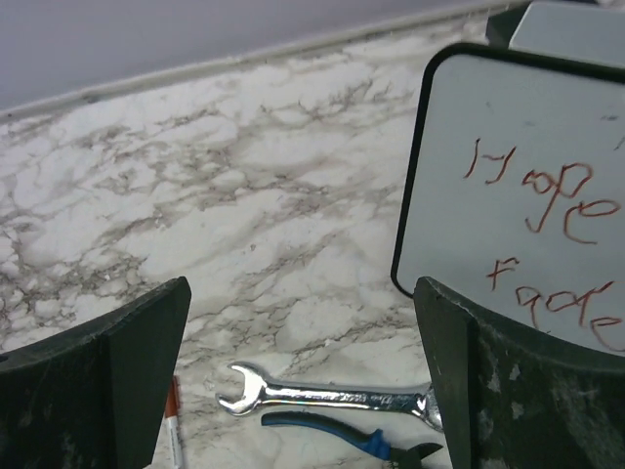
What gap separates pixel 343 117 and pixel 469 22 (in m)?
0.21

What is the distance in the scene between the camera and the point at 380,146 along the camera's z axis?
0.44 meters

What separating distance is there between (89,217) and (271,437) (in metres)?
0.37

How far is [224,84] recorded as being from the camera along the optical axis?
0.55 metres

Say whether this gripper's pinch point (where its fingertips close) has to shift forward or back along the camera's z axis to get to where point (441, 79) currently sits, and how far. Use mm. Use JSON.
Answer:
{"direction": "forward", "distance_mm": 58}

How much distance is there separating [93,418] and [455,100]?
21.5 centimetres

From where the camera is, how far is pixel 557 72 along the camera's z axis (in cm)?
17.4

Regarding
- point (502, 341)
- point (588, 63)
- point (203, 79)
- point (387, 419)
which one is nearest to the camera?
point (502, 341)

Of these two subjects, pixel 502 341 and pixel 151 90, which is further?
pixel 151 90

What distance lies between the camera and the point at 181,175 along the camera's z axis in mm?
492

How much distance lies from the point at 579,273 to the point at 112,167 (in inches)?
21.62

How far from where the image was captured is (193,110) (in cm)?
54.0

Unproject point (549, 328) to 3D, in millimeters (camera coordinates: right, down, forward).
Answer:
(164, 64, 266)

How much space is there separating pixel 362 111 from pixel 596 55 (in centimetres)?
23.1

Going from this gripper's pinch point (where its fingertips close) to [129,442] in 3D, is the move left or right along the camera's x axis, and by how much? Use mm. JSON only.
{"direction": "left", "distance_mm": 44}

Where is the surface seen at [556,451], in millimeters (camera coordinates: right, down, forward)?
(41, 37, 64)

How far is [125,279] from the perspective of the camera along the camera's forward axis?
0.44 m

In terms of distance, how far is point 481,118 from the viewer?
0.689 ft

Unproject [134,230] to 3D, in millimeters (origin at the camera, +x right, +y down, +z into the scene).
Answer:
(-225, -9, 472)

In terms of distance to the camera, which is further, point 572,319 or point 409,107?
point 409,107

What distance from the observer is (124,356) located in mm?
100

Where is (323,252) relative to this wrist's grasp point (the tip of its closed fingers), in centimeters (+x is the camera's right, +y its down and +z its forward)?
(1.4, -0.4, 24.7)

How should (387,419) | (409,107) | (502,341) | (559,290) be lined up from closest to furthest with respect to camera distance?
(502,341) → (559,290) → (387,419) → (409,107)

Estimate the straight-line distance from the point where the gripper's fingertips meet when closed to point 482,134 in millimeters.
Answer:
143

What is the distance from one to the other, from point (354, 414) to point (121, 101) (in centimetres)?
56.3

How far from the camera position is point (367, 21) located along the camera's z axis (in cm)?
53.4

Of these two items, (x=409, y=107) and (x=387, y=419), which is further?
(x=409, y=107)
